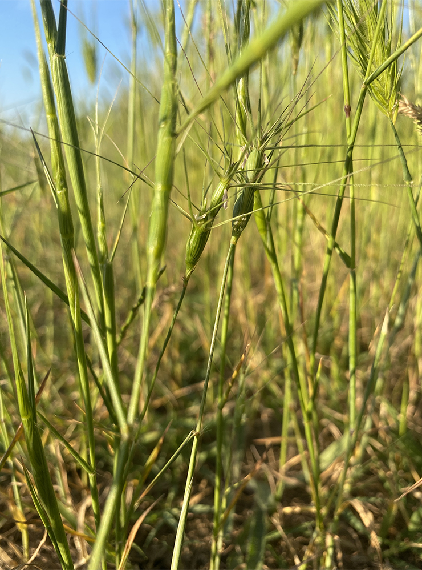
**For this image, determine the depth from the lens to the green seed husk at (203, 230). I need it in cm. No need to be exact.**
10

